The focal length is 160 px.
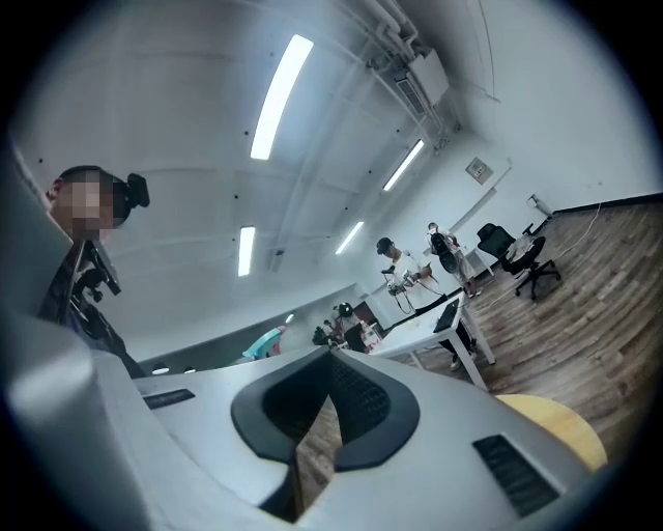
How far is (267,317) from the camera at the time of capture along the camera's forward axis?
4129mm

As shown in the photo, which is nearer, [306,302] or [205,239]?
[205,239]

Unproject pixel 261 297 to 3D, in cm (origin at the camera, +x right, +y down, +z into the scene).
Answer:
(-202.0, 89.8, 432.3)

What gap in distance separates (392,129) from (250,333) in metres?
6.312

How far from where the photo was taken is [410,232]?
4171 mm

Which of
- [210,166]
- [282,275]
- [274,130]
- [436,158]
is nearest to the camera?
[274,130]

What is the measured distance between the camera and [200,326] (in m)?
3.146

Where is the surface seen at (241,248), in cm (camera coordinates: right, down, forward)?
(-151.6, -30.6, 246.4)

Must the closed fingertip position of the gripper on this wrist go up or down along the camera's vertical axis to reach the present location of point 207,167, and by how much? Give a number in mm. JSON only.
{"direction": "up", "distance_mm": 1561}

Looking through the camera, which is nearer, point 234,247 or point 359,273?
point 234,247

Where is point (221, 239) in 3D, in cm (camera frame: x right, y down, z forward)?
(-230.9, -57.4, 289.8)

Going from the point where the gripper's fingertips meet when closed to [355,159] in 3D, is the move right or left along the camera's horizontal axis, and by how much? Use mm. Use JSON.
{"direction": "right", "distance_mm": 533}

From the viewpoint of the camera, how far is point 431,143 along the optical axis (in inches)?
114.24

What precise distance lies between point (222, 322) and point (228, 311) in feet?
1.044

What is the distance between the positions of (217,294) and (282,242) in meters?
2.269

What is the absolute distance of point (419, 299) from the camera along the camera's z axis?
158.2cm

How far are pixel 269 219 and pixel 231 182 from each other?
3.789ft

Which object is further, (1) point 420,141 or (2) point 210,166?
(1) point 420,141

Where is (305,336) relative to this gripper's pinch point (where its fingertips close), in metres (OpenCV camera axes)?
(-0.866, 2.321, 4.916)

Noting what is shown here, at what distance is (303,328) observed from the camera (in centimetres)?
511.3

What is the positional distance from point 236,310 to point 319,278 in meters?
2.893

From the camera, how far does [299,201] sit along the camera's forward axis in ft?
10.411

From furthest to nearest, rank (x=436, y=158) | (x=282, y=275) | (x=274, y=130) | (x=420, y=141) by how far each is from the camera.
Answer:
1. (x=282, y=275)
2. (x=436, y=158)
3. (x=420, y=141)
4. (x=274, y=130)

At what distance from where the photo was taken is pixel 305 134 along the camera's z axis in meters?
2.139

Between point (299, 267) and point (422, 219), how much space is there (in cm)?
406.7

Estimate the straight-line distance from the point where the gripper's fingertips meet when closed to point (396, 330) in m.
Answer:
1.814

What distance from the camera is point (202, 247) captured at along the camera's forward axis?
2.752 meters
